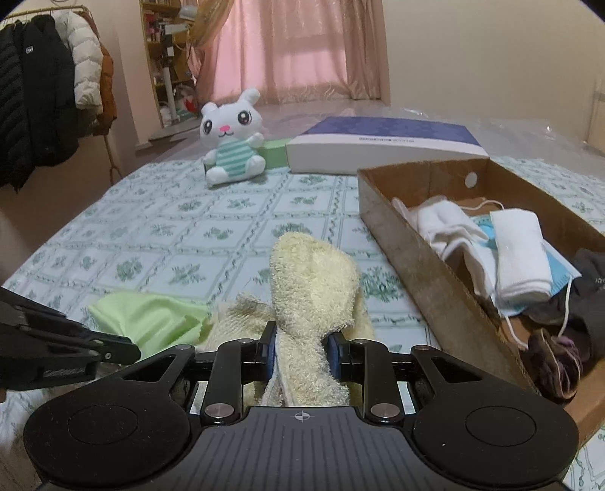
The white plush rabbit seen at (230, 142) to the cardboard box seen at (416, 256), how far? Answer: Approximately 15.9in
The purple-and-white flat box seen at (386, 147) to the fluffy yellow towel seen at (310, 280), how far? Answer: Approximately 14.6in
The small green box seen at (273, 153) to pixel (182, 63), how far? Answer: Approximately 73.2in
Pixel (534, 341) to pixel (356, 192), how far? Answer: Approximately 12.8in
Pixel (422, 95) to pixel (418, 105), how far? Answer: Approximately 2.0in
